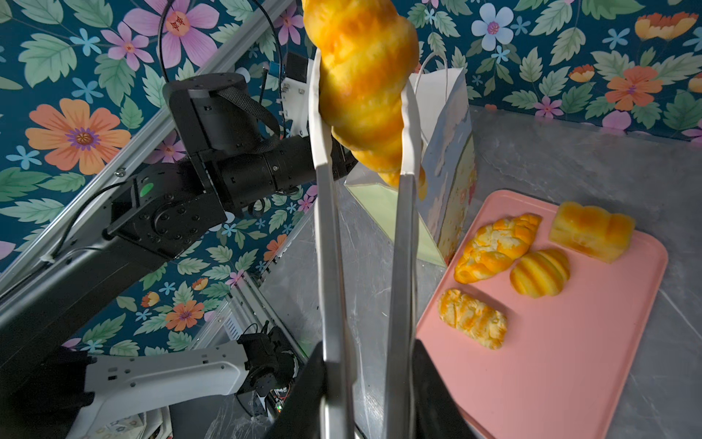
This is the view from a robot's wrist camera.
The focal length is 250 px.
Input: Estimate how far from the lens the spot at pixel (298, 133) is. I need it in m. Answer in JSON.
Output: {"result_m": 0.303}
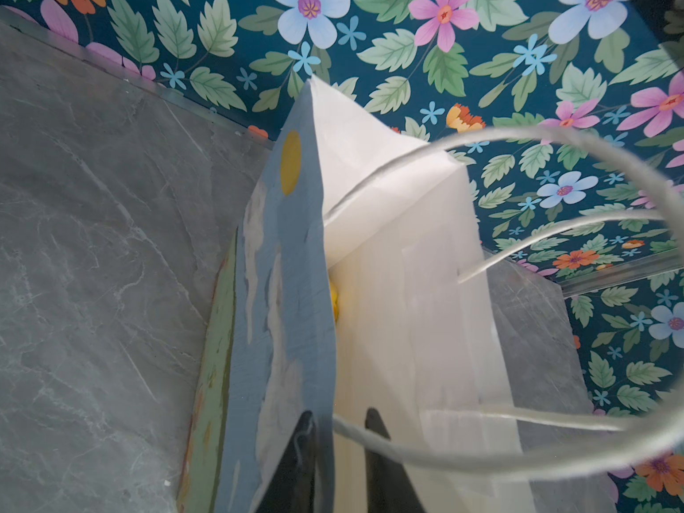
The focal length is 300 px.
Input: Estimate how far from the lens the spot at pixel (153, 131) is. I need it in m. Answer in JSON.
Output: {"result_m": 0.374}
